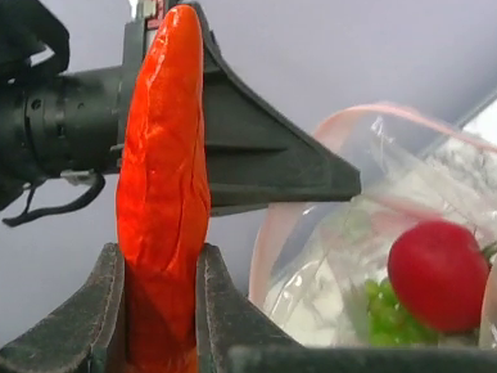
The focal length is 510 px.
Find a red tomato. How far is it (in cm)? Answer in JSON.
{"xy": [438, 266], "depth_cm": 33.8}
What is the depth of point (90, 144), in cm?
24.8
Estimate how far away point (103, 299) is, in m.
0.101
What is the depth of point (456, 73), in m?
0.641
